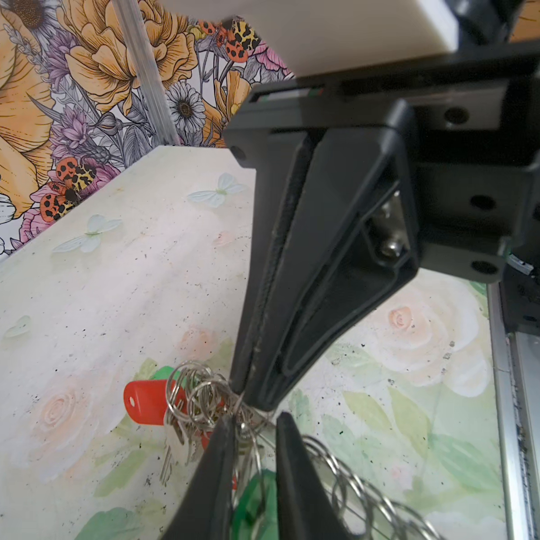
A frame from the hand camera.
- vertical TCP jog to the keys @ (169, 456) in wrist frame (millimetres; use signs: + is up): -175
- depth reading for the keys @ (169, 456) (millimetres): 265
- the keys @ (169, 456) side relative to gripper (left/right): left
